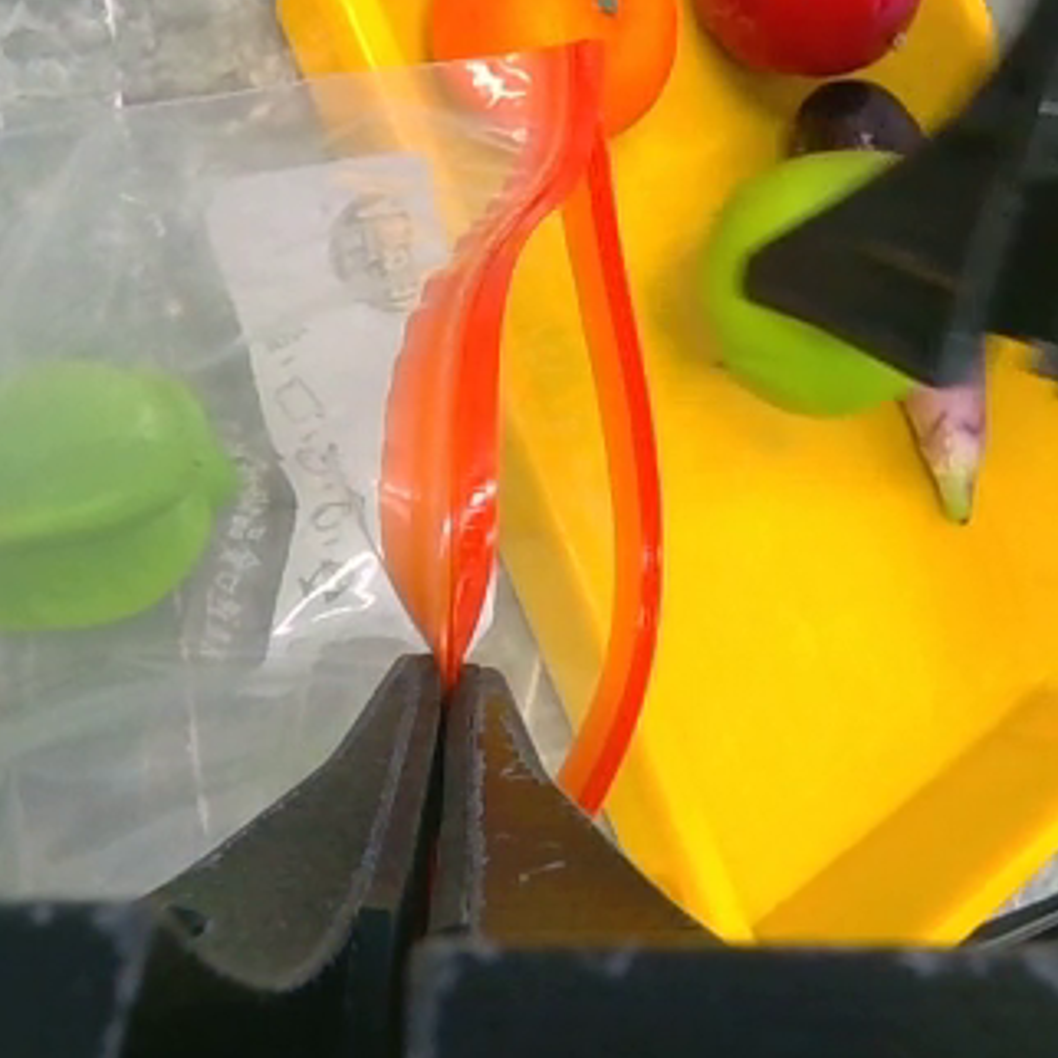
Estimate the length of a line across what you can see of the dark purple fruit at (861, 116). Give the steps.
True size ~ 4.0 cm
Edge pixels: (795, 118), (910, 115)
Apparent size = sqrt((910 - 795)**2 + (118 - 115)**2) = 115 px
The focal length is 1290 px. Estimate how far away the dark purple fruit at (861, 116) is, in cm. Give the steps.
Distance = focal length * true size / apparent size = 1290 * 4.0 / 115 = 44.9 cm
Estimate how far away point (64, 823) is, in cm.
33.4
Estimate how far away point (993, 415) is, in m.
0.503
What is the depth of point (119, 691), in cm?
34.3
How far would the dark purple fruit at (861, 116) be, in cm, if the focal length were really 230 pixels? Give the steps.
Distance = focal length * true size / apparent size = 230 * 4.0 / 115 = 8.0 cm
